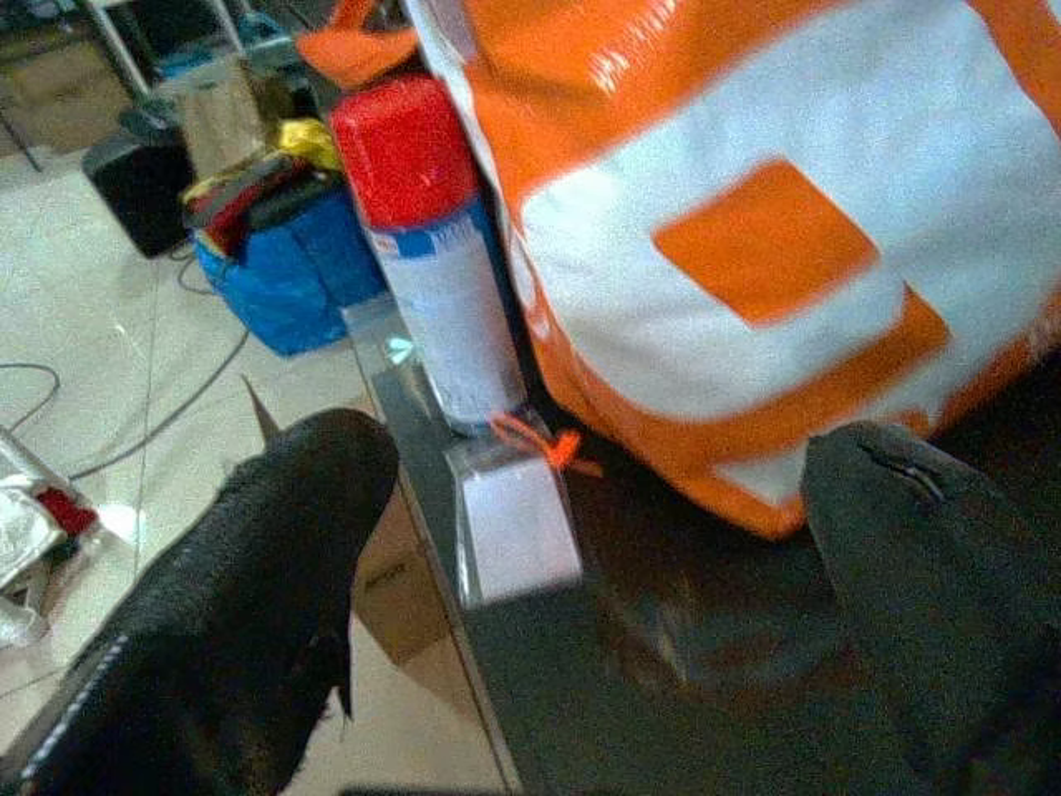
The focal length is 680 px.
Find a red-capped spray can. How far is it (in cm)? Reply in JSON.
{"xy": [400, 136], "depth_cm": 28.8}
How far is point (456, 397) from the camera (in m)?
0.401
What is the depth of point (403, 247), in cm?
32.6
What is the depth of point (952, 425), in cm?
34.2
